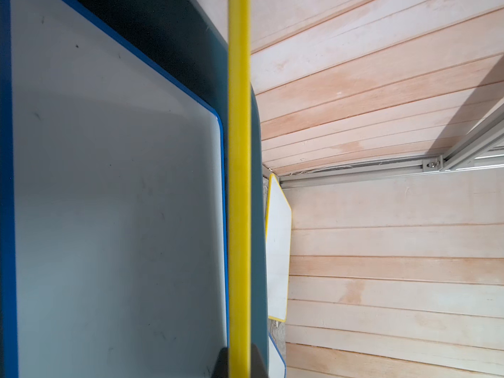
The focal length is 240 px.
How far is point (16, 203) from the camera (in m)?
0.11
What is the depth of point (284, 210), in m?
0.64
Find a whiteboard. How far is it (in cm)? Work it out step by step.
Location: (279, 211)
Opposite edges: (273, 318), (280, 187)
Size in pixels = √((280 - 273)² + (318 - 187)²) = 131 px
Physical size ≈ 29.5 cm
Depth = focal length × physical size / size in pixels = 240 × 29.5 / 131 = 54.0 cm
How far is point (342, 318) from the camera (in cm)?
65.4
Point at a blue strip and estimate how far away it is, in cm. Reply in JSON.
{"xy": [5, 159], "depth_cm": 10.8}
